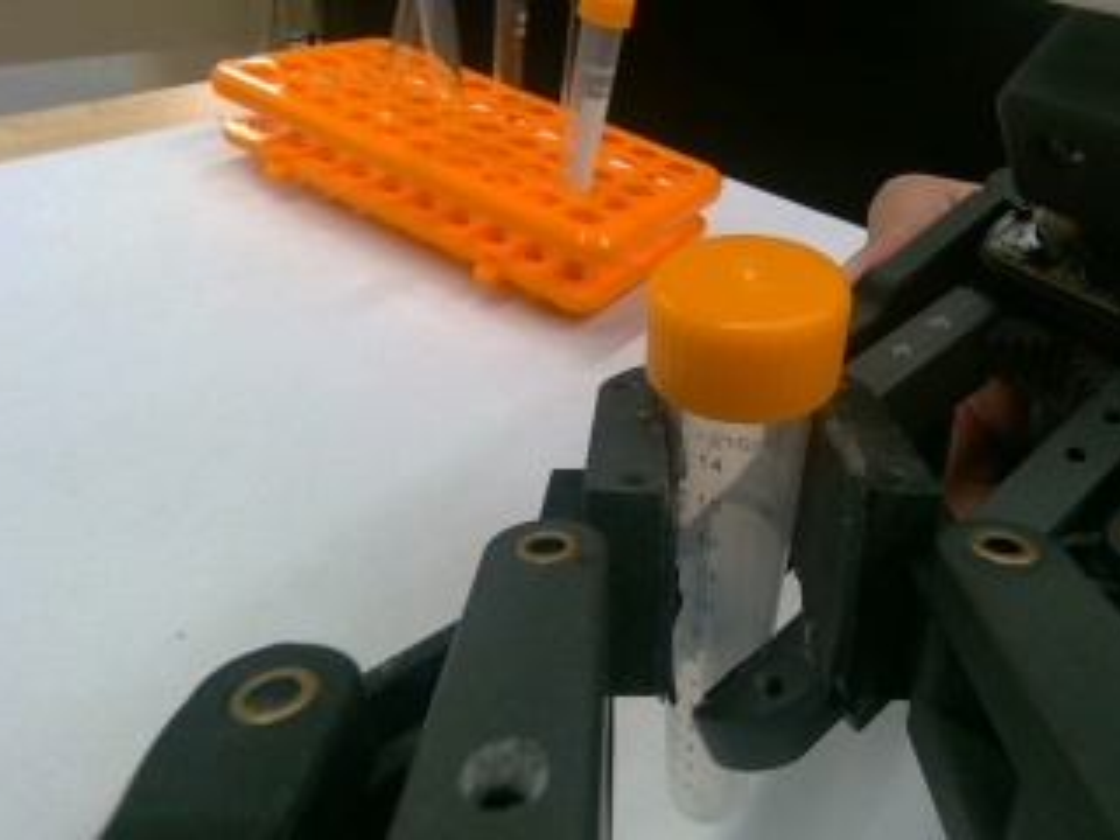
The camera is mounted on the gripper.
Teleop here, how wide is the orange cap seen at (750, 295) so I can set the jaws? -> 2.2cm
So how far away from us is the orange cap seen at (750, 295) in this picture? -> 8.4cm
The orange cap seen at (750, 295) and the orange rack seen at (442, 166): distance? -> 29.3cm
